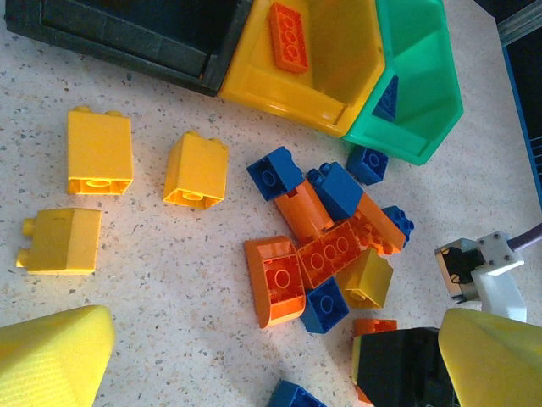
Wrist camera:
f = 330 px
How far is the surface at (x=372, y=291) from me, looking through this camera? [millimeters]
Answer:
266 mm
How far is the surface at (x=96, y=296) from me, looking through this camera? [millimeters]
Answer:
188 mm
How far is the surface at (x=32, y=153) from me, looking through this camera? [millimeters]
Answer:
187 mm
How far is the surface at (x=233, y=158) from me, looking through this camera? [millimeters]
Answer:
260 mm
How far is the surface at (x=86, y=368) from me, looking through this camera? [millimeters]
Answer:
82 mm
